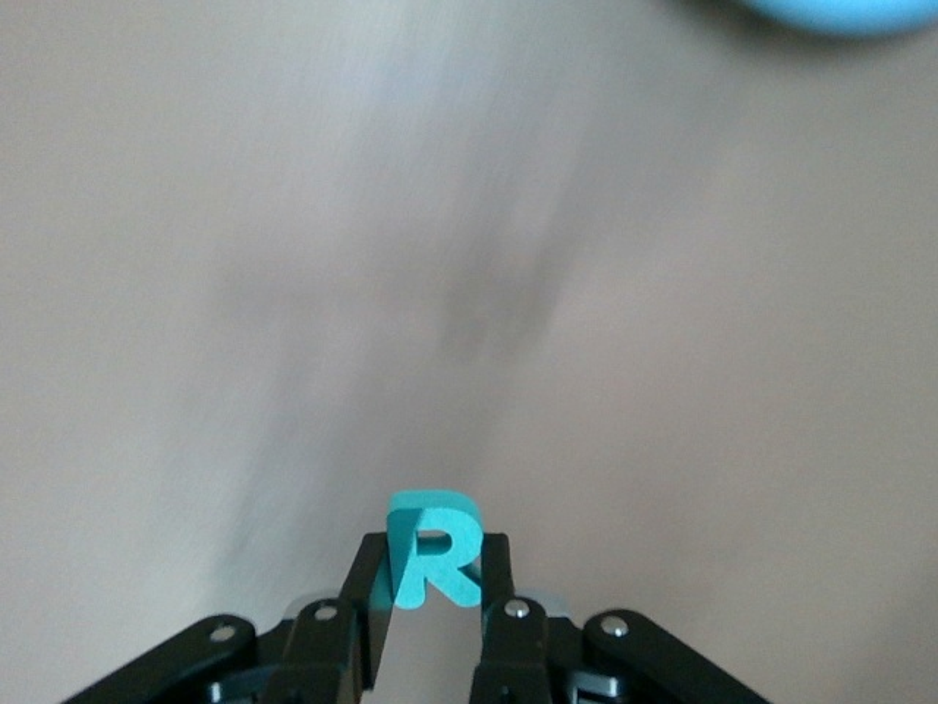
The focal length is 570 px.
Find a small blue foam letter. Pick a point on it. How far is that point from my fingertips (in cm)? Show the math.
Where the fingertips would meet: at (434, 561), depth ≈ 16.4 cm
Small blue foam letter: at (434, 527), depth ≈ 14.2 cm
Ahead = object depth - fingertip depth = 14.2 - 16.4 = -2.2 cm
Right of the fingertips ≈ 0.1 cm
Down from the fingertips ≈ -1.6 cm
Distance = √(ahead² + right² + down²) = √((-2.2)² + 0.1² + (-1.6)²) = 2.7 cm
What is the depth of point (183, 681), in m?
0.095
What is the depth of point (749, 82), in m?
0.222
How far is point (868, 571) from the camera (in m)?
0.294
